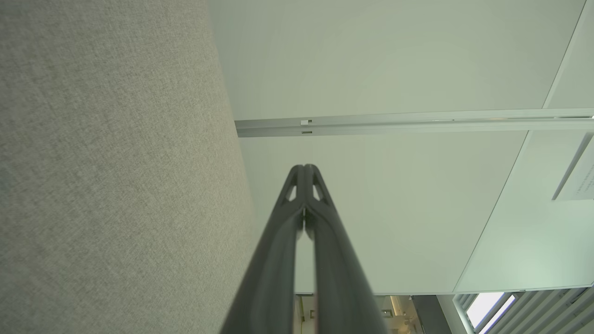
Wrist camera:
Measure how far the pale rail at (x=418, y=122) and pixel (x=369, y=166) are from each other. A rough figure will do.
=> 20 centimetres
Guess how far pixel (x=147, y=55) is from the lens. A rough figure will do.
=> 19 centimetres
How far from the camera would you say pixel (x=268, y=116) is? A rough figure will do.
=> 71 centimetres
Can you measure pixel (x=139, y=156) to pixel (x=213, y=208)? A rough figure will do.
=> 14 centimetres
Depth-wise, pixel (x=91, y=293) or the pale rail at (x=418, y=122): which comes first?
=> pixel (x=91, y=293)
Depth to pixel (x=213, y=208), please. A rough figure will do.
=> 30 centimetres
